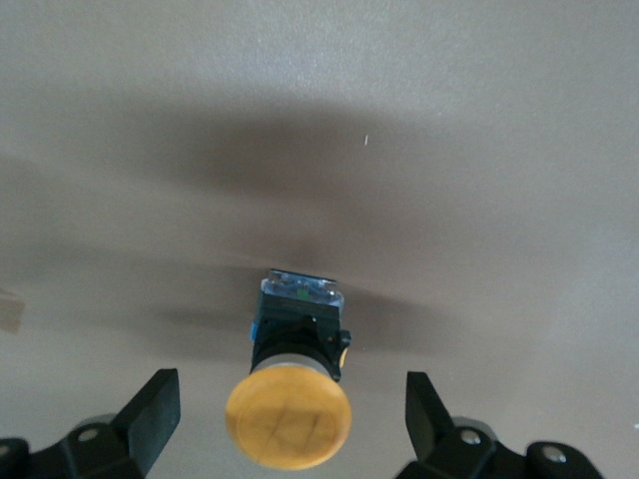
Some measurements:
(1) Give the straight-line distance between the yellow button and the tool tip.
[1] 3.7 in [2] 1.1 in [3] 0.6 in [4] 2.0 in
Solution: [4]
